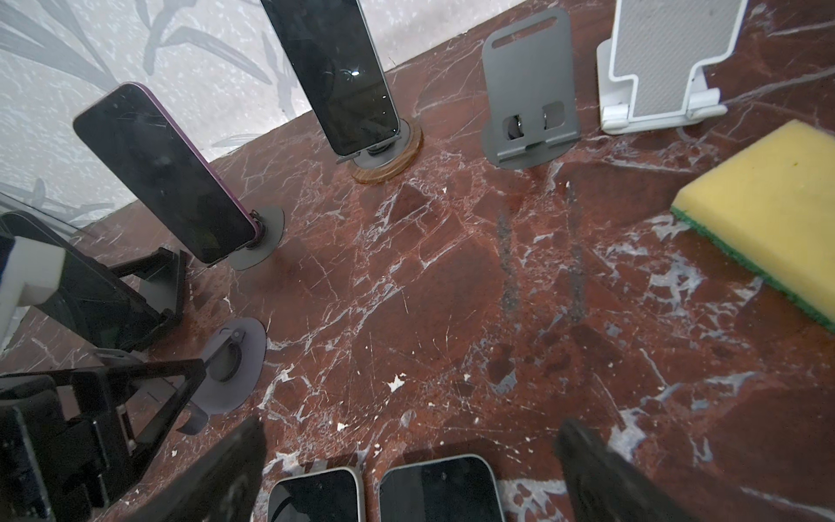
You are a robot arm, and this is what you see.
<question>For someone facing the lens head-on, which arm, left or right, would have to reach across their body to touch the purple-edged phone?</question>
<answer>Left.</answer>
<question>Which way should I slide the crop box to centre the purple-edged phone, right or left?</question>
<answer>Left.</answer>
